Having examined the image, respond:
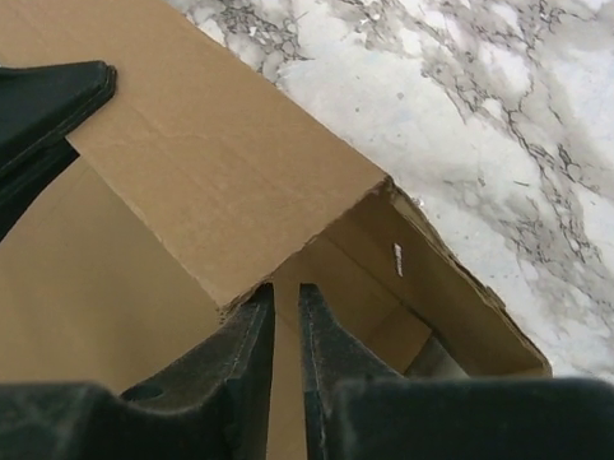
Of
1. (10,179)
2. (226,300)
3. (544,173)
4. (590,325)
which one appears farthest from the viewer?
(544,173)

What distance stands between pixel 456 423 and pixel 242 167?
4.96 inches

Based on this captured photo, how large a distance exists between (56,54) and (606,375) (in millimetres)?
303

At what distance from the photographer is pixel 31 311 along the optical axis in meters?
0.383

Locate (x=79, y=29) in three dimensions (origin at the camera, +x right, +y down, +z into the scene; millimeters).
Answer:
(-83, -73, 179)

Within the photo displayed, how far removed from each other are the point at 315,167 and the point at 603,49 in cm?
25.4

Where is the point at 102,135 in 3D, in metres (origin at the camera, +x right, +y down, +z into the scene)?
(-0.065, -0.030, 0.159)

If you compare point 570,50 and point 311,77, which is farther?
point 311,77

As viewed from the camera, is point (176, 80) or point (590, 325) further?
point (590, 325)

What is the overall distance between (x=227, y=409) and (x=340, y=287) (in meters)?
0.240

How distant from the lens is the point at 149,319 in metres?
0.358

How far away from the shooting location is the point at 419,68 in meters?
0.335

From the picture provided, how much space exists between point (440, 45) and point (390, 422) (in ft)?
1.125

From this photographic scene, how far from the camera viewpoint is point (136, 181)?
0.151 m

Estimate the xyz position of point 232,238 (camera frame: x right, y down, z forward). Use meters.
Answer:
(-0.021, 0.002, 0.140)

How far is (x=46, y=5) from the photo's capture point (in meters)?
0.185

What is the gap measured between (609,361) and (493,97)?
0.169 meters

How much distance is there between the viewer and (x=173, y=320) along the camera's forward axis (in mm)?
353

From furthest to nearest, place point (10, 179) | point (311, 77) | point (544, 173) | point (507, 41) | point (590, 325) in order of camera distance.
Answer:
point (311, 77)
point (507, 41)
point (544, 173)
point (590, 325)
point (10, 179)

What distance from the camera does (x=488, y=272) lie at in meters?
0.297

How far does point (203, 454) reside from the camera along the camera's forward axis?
61 mm

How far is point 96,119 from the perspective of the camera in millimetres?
162

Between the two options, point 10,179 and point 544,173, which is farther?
point 544,173
